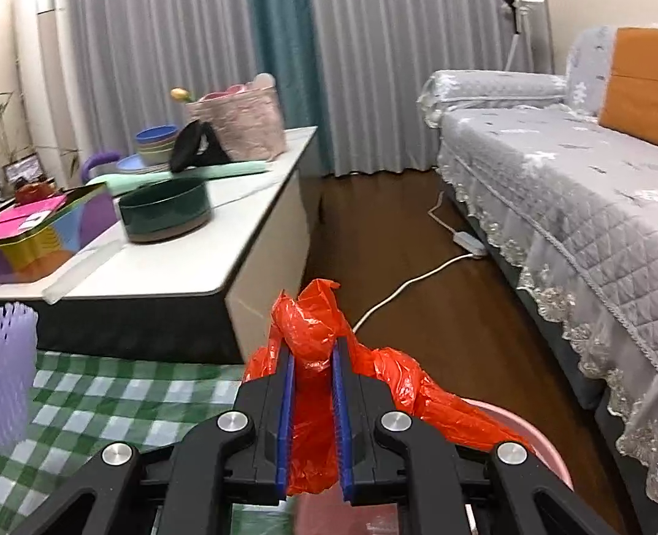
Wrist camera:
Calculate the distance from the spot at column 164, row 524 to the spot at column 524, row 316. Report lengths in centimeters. 98.6 cm
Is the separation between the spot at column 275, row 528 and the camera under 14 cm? No
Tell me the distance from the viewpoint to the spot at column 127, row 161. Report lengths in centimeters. 88.7 cm
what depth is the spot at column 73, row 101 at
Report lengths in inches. 64.8 in
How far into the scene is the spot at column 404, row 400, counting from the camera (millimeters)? 117 mm
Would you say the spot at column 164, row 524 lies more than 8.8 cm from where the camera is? No
